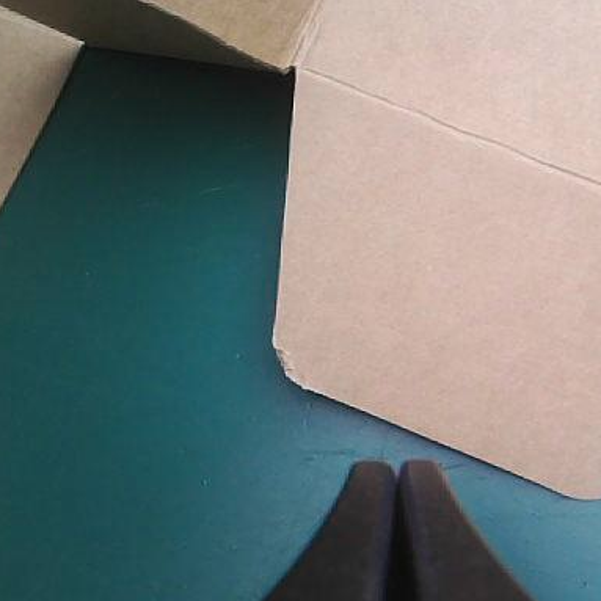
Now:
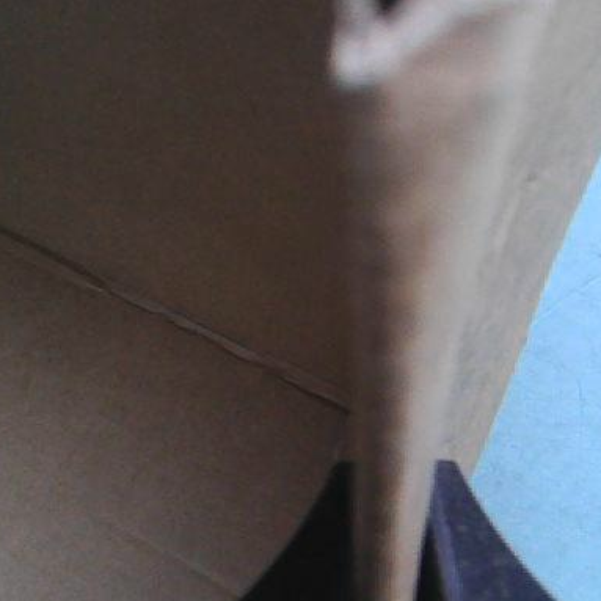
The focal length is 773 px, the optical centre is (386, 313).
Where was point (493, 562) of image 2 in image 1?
on the gripper
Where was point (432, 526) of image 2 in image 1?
on the gripper
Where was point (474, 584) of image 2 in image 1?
on the gripper
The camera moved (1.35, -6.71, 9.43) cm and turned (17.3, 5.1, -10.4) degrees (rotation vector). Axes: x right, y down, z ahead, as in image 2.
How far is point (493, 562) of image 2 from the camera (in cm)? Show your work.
In image 1: it moves with the camera, so can't triangulate
Depth by eye ~ 8.9 cm
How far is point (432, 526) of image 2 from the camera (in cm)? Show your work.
In image 1: it moves with the camera, so can't triangulate
Depth by eye ~ 9.7 cm
